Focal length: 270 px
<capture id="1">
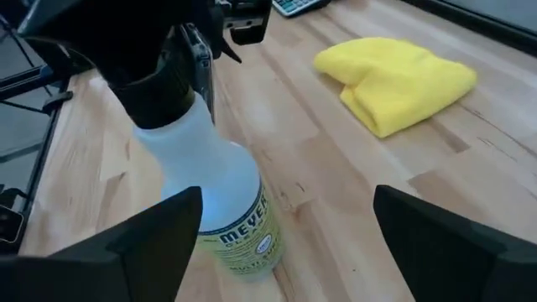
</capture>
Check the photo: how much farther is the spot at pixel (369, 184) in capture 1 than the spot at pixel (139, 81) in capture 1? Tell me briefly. The spot at pixel (369, 184) in capture 1 is farther by 18.3 cm.
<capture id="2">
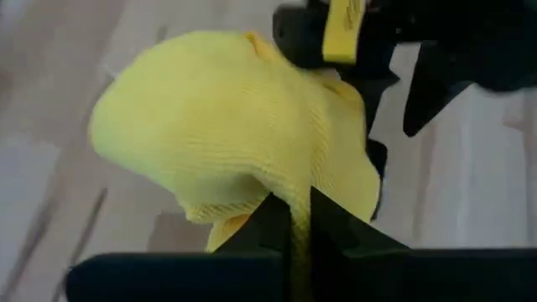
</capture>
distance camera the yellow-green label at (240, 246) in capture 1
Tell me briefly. Somewhere near 19.4 cm.
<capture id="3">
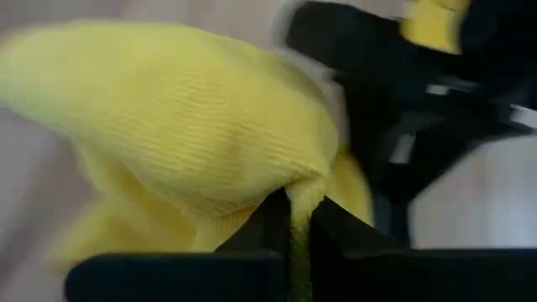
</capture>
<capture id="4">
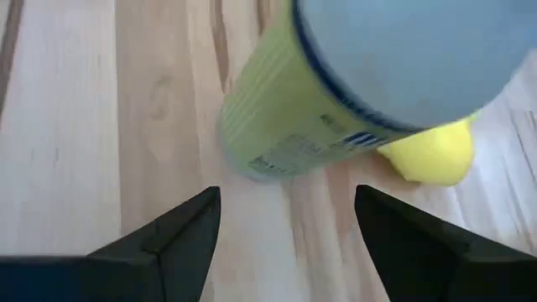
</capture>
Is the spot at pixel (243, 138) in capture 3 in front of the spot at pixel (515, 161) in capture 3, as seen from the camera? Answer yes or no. yes
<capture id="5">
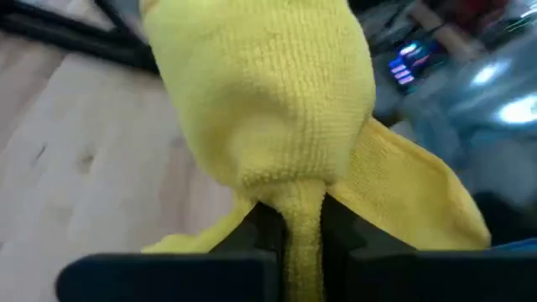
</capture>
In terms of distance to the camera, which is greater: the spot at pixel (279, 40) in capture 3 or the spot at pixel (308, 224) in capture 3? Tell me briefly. The spot at pixel (279, 40) in capture 3 is more distant.
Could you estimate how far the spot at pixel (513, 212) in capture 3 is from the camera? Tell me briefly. Depth: 24.8 cm.
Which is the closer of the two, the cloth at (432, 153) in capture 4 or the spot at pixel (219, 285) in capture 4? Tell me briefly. The spot at pixel (219, 285) in capture 4 is the nearer one.
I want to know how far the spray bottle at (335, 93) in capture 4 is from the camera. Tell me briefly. Around 7.5 cm.
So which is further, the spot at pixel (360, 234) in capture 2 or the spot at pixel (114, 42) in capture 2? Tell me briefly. It's the spot at pixel (114, 42) in capture 2.
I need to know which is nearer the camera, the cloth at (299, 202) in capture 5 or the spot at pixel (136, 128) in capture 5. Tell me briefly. The cloth at (299, 202) in capture 5 is in front.
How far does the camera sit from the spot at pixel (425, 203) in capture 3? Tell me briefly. The depth is 21.6 cm.
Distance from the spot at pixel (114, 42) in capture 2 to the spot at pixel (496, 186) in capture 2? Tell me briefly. Straight line: 39.6 cm.
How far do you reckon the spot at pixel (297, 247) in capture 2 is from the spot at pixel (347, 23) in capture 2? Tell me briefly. Looks like 10.6 cm.
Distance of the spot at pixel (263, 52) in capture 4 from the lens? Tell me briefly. The camera is 10.0 cm from the spot at pixel (263, 52) in capture 4.
